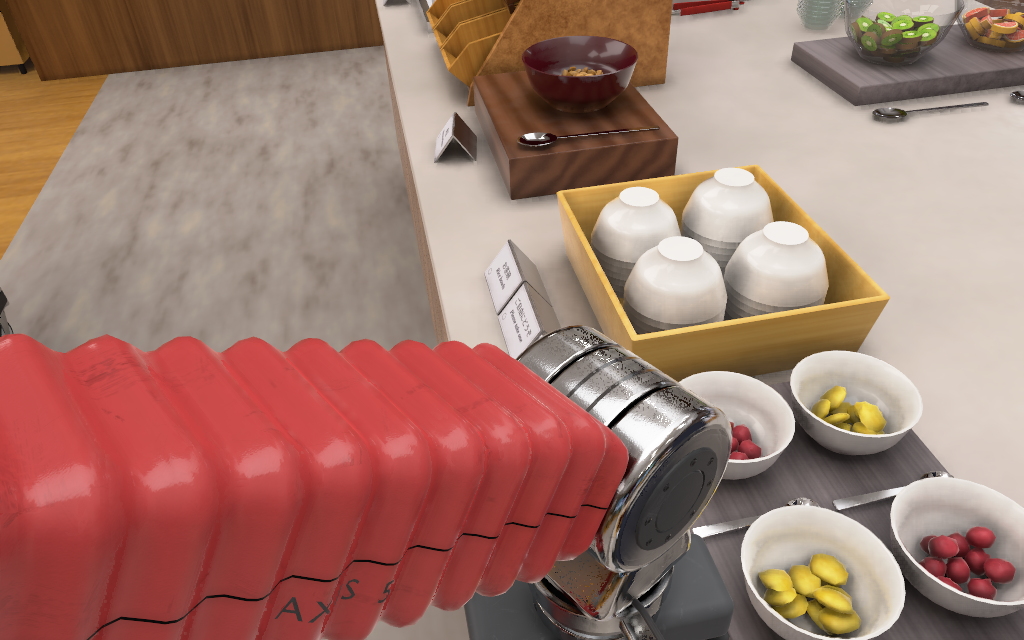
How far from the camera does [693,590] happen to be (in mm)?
374

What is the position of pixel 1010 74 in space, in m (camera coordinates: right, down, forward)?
(0.981, -0.483, 1.495)

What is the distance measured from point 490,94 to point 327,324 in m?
1.195

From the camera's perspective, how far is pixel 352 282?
254.1cm

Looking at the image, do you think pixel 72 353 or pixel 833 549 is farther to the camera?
pixel 833 549

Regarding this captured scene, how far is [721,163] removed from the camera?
1.309 meters

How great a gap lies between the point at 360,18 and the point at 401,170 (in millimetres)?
1576

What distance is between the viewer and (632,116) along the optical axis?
1294mm

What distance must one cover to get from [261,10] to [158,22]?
1.772ft

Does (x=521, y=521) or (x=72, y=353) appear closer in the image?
(x=72, y=353)

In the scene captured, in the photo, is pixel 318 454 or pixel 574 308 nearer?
pixel 318 454

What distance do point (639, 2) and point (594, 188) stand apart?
61.8cm

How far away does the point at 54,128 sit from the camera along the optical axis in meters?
3.623

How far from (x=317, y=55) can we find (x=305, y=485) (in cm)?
451.2

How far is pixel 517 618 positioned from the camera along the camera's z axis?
0.366 meters

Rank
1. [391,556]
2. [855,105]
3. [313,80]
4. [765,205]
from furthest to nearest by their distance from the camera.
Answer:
1. [313,80]
2. [855,105]
3. [765,205]
4. [391,556]

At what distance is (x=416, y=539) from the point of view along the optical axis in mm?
199

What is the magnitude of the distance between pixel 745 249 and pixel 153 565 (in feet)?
2.730

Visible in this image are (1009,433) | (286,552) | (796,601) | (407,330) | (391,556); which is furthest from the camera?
(407,330)

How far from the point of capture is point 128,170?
3248 millimetres

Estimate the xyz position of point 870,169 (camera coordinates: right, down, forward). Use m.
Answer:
(0.601, -0.252, 1.273)

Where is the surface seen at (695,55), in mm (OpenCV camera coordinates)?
(414, -597, 1714)

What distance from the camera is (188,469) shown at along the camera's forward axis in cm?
14.4
